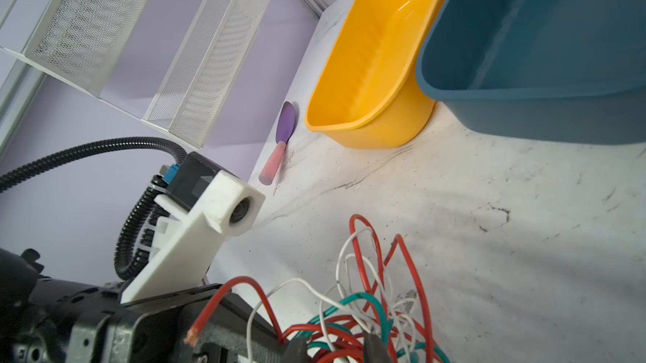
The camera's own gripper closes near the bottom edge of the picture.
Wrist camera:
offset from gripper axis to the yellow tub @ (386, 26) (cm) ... right: 8.5 and up: 14.7
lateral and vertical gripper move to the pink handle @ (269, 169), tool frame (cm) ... left: 11.0 and down: 5.8
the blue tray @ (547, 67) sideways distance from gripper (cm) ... right: 16.3
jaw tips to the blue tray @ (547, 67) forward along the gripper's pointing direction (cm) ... 14.4
